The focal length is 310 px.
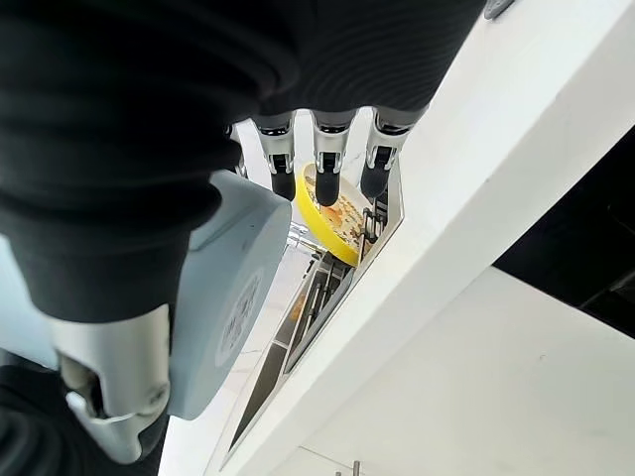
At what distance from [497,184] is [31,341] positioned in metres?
0.22

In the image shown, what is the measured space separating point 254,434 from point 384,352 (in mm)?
290

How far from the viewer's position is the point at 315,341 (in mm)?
380

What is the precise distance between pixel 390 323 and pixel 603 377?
0.22 metres

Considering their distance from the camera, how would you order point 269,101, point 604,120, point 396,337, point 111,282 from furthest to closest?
point 396,337, point 604,120, point 269,101, point 111,282

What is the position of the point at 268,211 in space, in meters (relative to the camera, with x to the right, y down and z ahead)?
(-0.011, -0.014, 0.098)

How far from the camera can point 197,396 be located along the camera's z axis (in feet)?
0.33

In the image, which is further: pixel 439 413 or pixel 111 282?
pixel 439 413

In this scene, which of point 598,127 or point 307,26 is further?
point 598,127

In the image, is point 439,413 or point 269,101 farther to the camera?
point 439,413

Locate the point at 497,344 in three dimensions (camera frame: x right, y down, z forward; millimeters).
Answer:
(181, 83, 291)

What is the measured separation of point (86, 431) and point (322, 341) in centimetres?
28.1

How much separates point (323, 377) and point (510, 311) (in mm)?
178

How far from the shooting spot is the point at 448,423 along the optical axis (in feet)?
1.23

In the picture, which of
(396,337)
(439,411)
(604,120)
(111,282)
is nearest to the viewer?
(111,282)

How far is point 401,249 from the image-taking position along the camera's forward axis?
0.842 ft

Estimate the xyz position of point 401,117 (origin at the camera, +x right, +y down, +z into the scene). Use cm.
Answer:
(3.2, -4.4, 10.0)

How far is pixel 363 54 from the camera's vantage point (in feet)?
0.21

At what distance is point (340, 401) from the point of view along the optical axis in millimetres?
328

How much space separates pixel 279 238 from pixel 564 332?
283 millimetres

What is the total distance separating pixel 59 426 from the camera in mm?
83

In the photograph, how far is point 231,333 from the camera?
112mm

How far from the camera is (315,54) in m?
0.06
